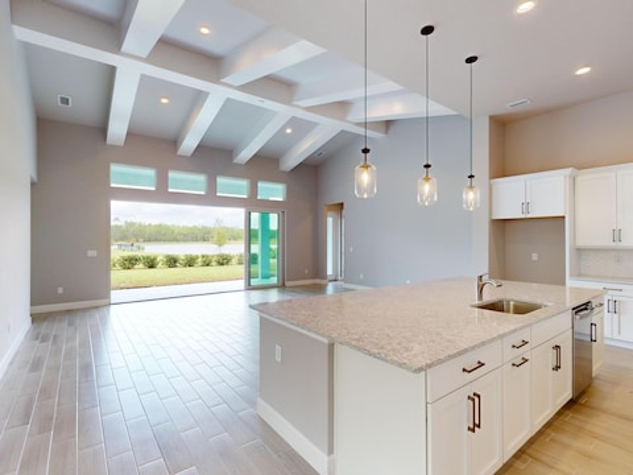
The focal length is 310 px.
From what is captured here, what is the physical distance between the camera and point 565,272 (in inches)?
199

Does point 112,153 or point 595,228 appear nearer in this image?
point 595,228

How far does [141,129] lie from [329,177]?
5051 mm

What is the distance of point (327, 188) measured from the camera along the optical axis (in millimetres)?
9413

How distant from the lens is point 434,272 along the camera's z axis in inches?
269

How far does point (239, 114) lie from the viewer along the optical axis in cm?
658

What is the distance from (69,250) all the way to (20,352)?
2.86m

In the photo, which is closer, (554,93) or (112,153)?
(554,93)

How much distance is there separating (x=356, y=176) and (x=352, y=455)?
2020mm

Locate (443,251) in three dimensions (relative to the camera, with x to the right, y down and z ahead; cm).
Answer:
(258, 29, 665)

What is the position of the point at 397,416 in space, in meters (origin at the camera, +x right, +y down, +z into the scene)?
(0.37, 0.84, 1.51)

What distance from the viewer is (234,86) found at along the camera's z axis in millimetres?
4832

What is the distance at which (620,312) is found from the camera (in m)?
4.27

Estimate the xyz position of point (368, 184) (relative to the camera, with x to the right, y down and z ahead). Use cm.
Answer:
(43, -46, 272)

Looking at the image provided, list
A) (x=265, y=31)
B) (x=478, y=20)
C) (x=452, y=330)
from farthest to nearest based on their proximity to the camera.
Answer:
(x=265, y=31) → (x=478, y=20) → (x=452, y=330)

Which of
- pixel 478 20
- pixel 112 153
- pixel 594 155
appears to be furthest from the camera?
pixel 112 153

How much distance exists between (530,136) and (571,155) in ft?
2.15

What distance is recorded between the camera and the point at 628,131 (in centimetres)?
458

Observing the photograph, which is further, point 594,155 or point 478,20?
point 594,155

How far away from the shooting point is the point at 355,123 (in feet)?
22.1

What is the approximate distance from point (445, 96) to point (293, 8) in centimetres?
274

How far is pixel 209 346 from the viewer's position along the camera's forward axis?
3990mm

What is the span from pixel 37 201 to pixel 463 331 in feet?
23.5
